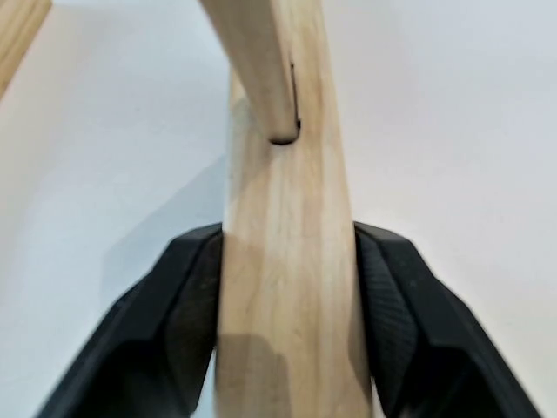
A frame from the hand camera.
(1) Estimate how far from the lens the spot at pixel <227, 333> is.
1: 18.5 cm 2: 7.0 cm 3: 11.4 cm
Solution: 2: 7.0 cm
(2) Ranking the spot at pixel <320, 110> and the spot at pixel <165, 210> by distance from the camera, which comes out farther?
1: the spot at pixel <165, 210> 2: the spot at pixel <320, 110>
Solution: 1: the spot at pixel <165, 210>
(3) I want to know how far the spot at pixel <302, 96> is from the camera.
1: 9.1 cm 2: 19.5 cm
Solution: 1: 9.1 cm
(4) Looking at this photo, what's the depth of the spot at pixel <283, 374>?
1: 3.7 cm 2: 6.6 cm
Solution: 2: 6.6 cm
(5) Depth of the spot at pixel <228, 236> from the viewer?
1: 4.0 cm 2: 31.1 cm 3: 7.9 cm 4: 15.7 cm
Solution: 3: 7.9 cm
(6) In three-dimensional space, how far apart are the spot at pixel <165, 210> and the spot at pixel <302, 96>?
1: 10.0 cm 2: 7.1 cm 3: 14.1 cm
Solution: 2: 7.1 cm
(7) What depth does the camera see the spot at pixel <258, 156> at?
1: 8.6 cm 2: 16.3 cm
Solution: 1: 8.6 cm
